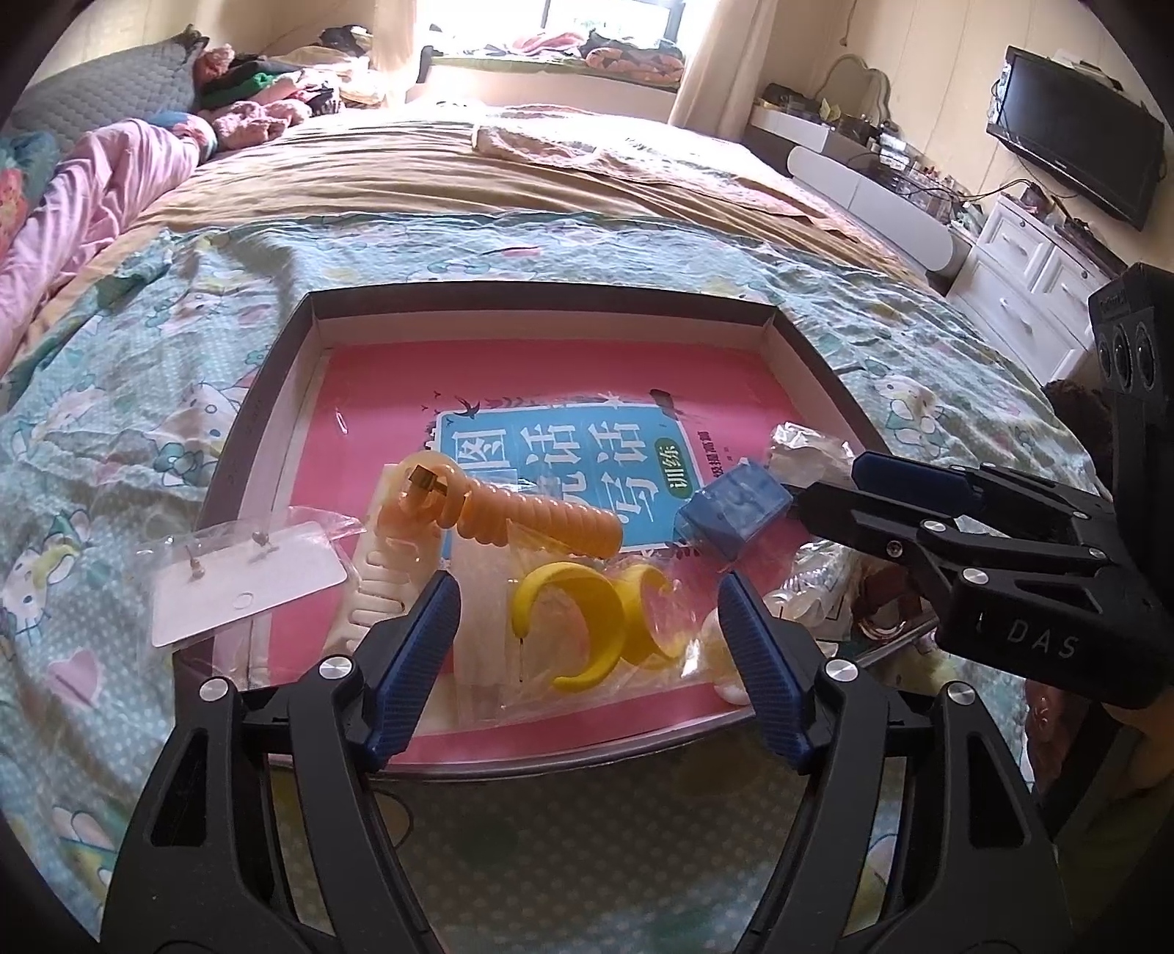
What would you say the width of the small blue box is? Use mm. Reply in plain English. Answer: In reality, the small blue box is 28 mm wide.
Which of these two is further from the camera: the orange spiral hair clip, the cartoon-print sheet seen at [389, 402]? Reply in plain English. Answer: Of the orange spiral hair clip and the cartoon-print sheet seen at [389, 402], the camera is farther from the cartoon-print sheet.
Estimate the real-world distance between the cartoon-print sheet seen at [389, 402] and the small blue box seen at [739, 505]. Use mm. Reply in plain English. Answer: The segment joining the cartoon-print sheet seen at [389, 402] and the small blue box seen at [739, 505] has a length of 172 mm.
